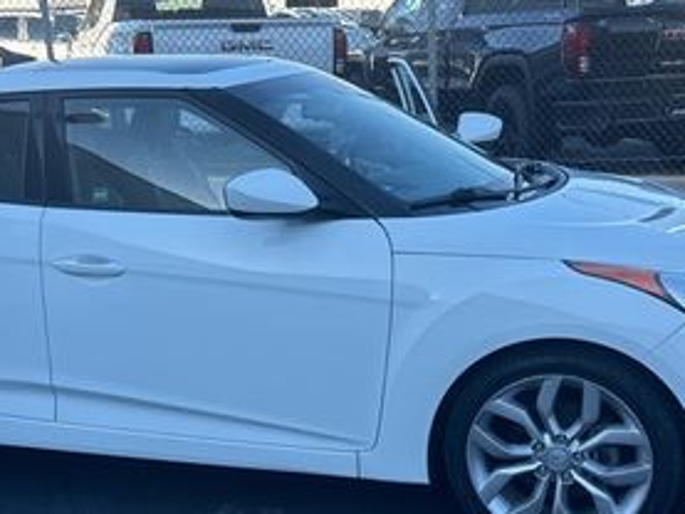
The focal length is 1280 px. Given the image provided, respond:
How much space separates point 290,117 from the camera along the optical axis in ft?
14.3

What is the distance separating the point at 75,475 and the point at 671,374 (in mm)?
2275

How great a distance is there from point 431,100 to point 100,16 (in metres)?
5.43

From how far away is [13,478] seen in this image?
188 inches

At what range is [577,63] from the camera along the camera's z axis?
10.0 metres

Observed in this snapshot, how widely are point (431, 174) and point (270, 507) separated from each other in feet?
4.24

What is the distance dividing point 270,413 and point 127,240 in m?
0.73

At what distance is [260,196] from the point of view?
3.92 meters

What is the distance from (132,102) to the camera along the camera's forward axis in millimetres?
4355

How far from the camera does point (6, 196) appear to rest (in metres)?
4.35

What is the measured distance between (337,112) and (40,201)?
1.11m

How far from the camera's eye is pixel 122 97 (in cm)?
437

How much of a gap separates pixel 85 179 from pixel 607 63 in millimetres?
6480

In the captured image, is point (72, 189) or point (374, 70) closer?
point (72, 189)

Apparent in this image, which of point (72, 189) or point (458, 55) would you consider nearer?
point (72, 189)

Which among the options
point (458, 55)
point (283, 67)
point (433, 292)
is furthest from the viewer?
point (458, 55)

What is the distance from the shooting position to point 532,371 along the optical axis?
12.7 ft

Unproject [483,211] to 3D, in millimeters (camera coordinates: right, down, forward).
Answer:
(452, -145, 4133)

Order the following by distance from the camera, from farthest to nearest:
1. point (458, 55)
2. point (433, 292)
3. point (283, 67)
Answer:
point (458, 55)
point (283, 67)
point (433, 292)

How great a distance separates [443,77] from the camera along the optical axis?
1131 cm

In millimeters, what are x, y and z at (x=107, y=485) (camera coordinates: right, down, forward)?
(-870, 846, 4664)

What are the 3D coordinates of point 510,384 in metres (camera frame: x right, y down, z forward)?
(0.51, 0.39, 3.89)

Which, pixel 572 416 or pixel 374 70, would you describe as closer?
pixel 572 416
